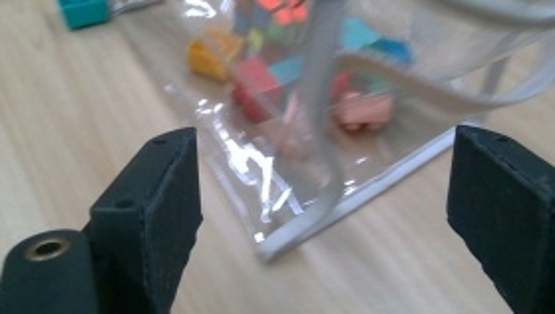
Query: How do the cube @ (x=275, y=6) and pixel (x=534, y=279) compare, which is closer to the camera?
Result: Pixel (x=534, y=279) is closest.
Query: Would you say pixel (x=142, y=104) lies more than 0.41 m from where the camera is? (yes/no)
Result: No.
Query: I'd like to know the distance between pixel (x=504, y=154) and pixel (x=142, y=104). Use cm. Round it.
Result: My estimate is 26 cm.
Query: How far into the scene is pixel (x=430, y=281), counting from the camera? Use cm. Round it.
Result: It's roughly 25 cm from the lens.
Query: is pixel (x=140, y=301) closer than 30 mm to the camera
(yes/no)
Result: No.
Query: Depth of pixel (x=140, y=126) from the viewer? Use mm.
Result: About 287 mm from the camera.
